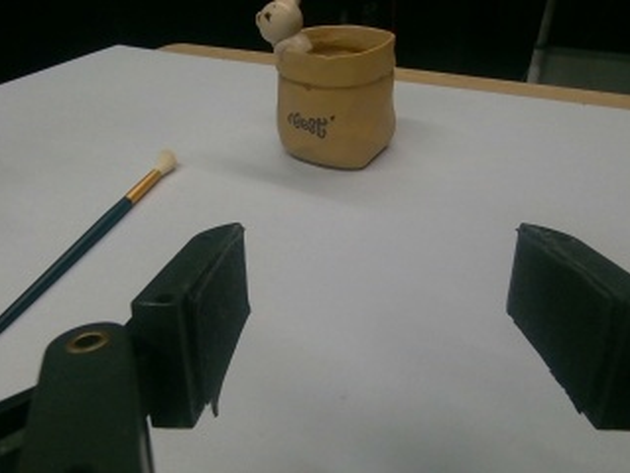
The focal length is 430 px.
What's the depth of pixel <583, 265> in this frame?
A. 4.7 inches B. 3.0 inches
B.
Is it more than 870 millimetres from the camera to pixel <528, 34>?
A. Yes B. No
A.
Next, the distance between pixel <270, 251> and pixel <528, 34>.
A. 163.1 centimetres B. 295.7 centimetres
A.
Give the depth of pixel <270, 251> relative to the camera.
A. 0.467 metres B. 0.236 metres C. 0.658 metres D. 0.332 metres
B.
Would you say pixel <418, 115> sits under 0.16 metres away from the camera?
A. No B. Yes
A.
